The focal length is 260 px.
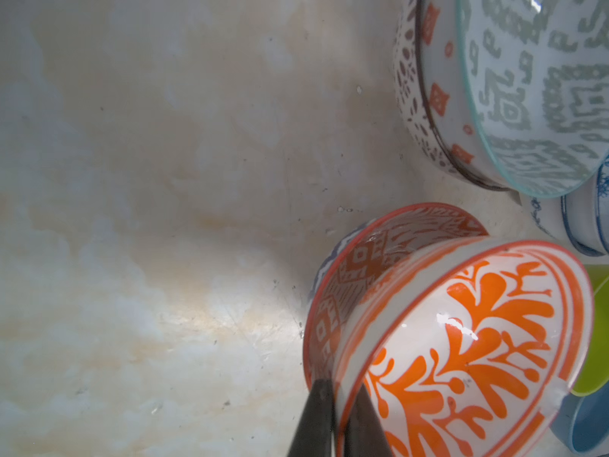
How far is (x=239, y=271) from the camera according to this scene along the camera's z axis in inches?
5.70

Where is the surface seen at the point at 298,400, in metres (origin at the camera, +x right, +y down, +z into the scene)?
(-0.004, 0.111, 0.172)

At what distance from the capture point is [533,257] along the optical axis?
0.308ft

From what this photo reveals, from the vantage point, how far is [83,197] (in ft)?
0.396

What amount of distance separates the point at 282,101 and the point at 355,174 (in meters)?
0.055

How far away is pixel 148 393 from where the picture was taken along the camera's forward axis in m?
0.144

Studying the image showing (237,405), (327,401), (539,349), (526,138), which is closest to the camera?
(327,401)

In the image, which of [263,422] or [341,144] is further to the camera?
[263,422]

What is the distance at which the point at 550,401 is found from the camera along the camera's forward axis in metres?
0.103

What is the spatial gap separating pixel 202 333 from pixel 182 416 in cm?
4.9

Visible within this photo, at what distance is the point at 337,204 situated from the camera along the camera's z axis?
0.154m

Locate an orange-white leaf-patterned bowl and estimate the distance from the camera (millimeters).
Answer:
(471, 347), 124 millimeters

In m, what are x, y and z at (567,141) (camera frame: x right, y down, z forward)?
(0.132, -0.041, 0.118)

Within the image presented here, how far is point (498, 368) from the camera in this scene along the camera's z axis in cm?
11.6

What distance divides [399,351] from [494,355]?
4.8 centimetres

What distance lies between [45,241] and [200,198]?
6.3 centimetres

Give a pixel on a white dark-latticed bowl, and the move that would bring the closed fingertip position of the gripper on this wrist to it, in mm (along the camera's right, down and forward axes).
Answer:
(415, 90), offset (35, -105, 7)

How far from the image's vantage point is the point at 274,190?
0.466ft
